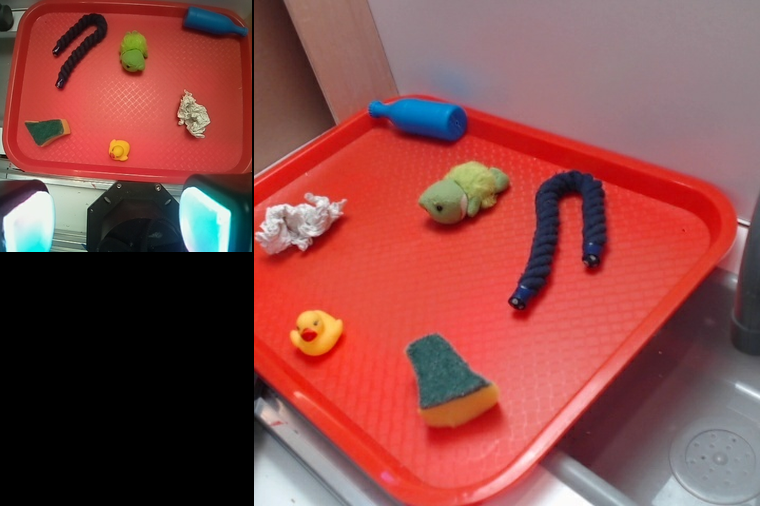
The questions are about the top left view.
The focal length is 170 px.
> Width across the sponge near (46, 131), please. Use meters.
I'd estimate 0.036 m.
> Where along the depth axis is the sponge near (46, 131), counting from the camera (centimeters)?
26.2 cm from the camera.
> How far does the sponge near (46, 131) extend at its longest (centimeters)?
About 6.1 cm, I think.
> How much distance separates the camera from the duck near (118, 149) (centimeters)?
About 26.1 cm from the camera.
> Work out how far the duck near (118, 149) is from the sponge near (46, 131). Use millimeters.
Estimated: 112 mm.
